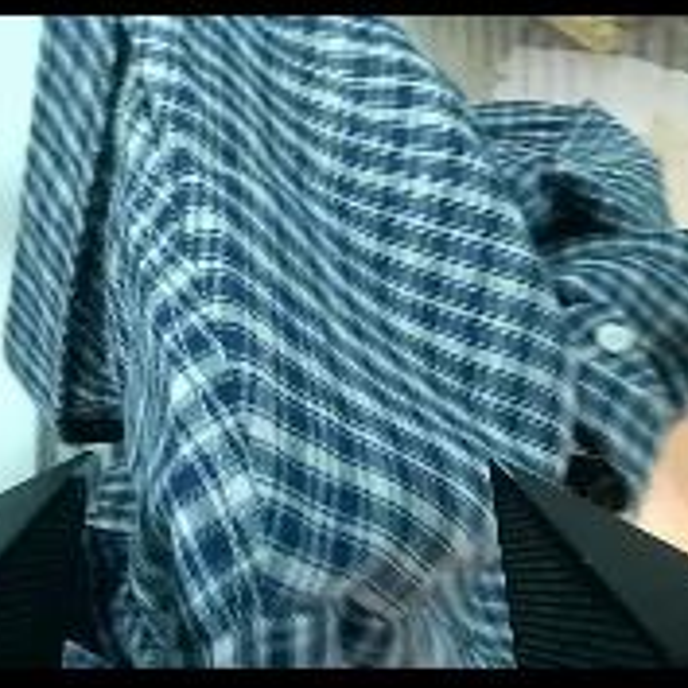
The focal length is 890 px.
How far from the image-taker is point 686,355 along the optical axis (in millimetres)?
429

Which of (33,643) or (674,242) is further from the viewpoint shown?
(674,242)

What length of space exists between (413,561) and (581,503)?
0.087 meters

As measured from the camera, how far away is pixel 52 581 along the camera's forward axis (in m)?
0.135

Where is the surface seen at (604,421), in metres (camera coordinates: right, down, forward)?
(0.098, 0.030, 0.343)

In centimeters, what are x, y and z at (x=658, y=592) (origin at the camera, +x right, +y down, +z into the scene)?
(3.8, 3.0, 10.8)

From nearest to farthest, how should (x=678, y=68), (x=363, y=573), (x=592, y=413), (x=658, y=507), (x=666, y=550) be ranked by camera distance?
1. (x=666, y=550)
2. (x=363, y=573)
3. (x=592, y=413)
4. (x=658, y=507)
5. (x=678, y=68)

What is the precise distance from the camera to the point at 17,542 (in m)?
0.122

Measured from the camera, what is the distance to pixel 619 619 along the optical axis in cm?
11.0

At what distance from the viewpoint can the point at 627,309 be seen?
41.4cm

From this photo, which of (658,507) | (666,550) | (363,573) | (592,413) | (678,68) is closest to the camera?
(666,550)

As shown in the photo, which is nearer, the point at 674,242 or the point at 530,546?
the point at 530,546

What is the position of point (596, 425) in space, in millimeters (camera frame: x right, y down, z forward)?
(95, 31, 342)

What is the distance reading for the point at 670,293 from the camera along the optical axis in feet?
1.395

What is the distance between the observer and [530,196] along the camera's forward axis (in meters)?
0.460

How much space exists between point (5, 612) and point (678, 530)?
0.408 meters

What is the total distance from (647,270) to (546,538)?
0.318m

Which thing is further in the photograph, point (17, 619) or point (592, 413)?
point (592, 413)

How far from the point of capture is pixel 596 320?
36.2 centimetres

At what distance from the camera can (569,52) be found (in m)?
0.858

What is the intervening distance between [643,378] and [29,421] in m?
0.364

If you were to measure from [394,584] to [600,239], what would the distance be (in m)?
0.289

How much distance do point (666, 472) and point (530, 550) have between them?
37.6 centimetres
